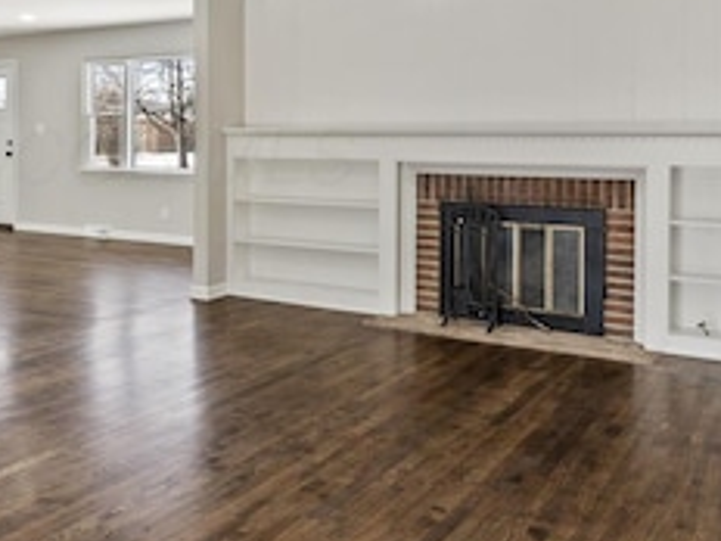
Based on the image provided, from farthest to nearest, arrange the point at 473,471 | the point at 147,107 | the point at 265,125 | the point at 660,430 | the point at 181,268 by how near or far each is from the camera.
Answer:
the point at 147,107 → the point at 181,268 → the point at 265,125 → the point at 660,430 → the point at 473,471

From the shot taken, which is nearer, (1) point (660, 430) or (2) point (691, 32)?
(1) point (660, 430)

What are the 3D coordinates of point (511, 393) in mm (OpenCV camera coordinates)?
(673, 565, 4892)

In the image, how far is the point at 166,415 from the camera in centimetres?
416

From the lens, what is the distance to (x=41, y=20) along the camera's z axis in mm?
9553

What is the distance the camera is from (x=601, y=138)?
5809mm

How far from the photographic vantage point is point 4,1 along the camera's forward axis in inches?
320

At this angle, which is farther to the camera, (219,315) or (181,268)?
(181,268)

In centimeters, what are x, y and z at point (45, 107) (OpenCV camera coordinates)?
(-382, -196, 1075)

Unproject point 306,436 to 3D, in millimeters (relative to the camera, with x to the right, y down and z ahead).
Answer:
(-251, 670, 4001)

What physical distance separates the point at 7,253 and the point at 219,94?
3.59 metres

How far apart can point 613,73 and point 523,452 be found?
299 centimetres

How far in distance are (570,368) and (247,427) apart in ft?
6.91

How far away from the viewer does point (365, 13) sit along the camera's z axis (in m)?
6.71

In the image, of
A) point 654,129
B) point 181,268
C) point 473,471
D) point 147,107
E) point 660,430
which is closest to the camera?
point 473,471

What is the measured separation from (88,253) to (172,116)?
186 cm

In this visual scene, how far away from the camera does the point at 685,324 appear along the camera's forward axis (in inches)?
238

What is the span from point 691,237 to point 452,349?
1540 mm

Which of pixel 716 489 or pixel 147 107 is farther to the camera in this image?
pixel 147 107

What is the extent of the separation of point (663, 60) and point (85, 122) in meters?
6.74

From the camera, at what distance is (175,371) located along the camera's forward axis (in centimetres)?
490

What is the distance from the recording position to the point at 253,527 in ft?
10.1

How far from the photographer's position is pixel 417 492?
3500 millimetres
